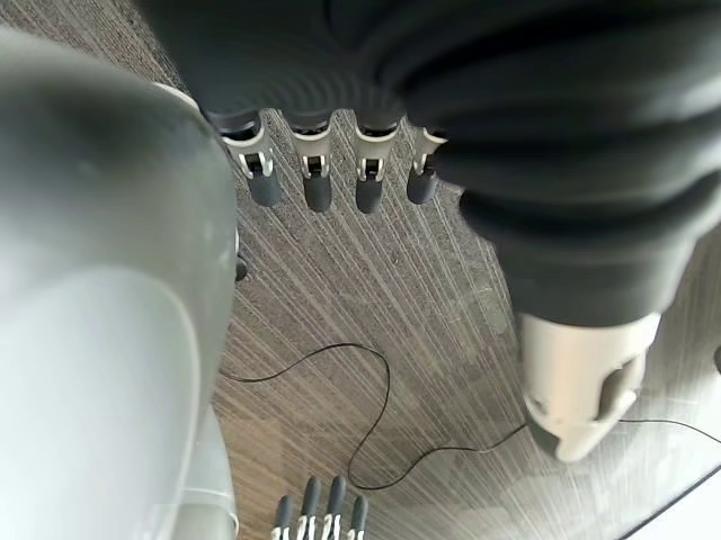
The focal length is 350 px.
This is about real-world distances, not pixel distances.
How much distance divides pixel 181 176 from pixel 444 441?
1331mm

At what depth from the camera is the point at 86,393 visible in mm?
101

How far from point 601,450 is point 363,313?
1.746 metres

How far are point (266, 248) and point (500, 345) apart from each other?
796 mm

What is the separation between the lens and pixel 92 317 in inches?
3.97

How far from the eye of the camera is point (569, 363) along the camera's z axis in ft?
0.222

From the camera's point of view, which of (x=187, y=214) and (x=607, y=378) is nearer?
(x=607, y=378)

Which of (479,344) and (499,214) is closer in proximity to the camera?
(499,214)

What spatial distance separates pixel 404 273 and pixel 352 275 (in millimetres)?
135

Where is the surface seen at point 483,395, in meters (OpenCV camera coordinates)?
(0.403, 0.372, 1.215)

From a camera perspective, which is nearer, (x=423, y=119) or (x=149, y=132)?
(x=423, y=119)

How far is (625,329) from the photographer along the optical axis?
0.058 meters

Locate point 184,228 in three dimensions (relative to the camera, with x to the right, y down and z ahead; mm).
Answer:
(-71, -23, 136)

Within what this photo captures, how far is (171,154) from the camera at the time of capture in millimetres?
134

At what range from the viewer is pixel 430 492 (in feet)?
4.650

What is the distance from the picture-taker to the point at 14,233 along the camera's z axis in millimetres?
86

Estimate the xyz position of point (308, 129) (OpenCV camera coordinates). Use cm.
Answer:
(-2.3, -6.2, 13.6)

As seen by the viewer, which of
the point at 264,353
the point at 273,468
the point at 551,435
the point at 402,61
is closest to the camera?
the point at 402,61

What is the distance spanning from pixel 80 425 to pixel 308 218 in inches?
24.49

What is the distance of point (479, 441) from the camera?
1353 millimetres

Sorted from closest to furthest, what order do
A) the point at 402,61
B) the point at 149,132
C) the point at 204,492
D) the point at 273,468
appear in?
the point at 402,61, the point at 149,132, the point at 204,492, the point at 273,468

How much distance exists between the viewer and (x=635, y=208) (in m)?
0.045

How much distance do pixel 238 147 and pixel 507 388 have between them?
1.309 meters
